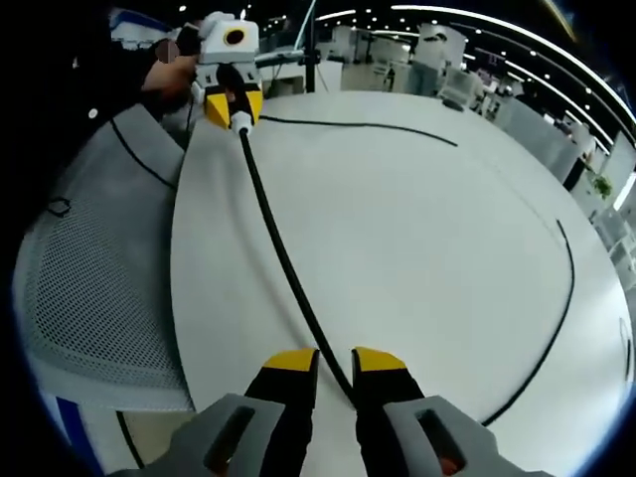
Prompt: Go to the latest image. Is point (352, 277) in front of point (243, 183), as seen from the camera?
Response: Yes

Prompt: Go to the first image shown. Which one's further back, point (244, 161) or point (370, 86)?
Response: Point (370, 86)

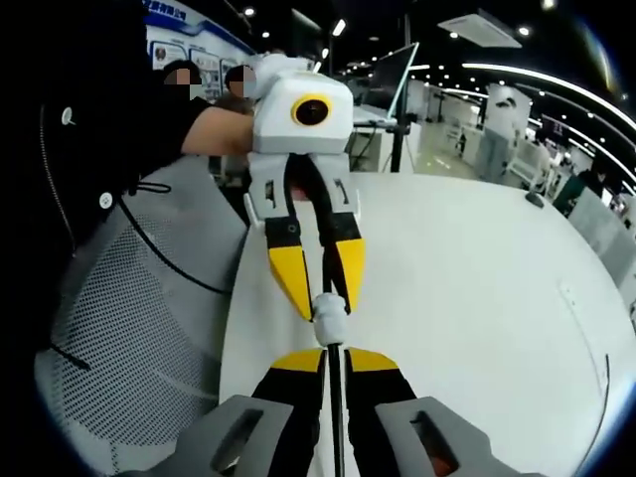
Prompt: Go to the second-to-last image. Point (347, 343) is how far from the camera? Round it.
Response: 15 cm

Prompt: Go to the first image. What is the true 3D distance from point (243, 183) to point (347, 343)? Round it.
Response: 23 cm

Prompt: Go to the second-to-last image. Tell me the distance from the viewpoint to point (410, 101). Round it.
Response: 58 cm

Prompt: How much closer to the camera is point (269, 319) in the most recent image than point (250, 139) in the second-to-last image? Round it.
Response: 11 cm

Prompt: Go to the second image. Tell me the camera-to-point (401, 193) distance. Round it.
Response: 44 cm

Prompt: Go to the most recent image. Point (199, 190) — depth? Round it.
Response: 26 cm

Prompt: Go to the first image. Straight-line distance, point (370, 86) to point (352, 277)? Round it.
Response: 429 cm

